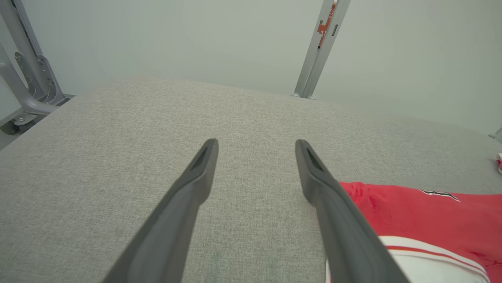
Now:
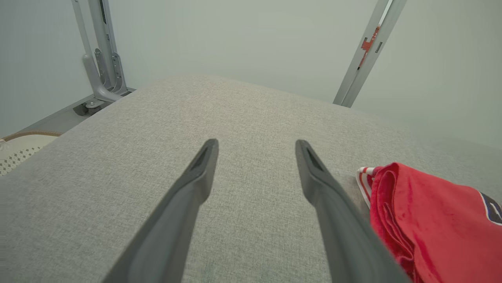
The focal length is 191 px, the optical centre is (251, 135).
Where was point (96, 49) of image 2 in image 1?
[16, 53]
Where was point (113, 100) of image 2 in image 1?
[47, 112]
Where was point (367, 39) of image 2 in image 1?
[322, 22]
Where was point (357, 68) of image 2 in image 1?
[316, 52]
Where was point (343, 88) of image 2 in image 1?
[303, 74]
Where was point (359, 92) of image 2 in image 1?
[318, 77]
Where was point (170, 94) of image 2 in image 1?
[98, 110]
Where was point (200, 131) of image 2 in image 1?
[134, 159]
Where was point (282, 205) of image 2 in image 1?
[237, 247]
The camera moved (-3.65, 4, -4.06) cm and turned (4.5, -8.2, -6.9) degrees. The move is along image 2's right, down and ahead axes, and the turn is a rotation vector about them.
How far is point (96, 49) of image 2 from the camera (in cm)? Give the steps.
Match in image 1: (16, 53)
Lens distortion: too large to triangulate
Depth ≈ 77.9 cm
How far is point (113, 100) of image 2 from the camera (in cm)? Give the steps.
Match in image 1: (47, 112)
Lens distortion: too large to triangulate
Depth ≈ 82.9 cm
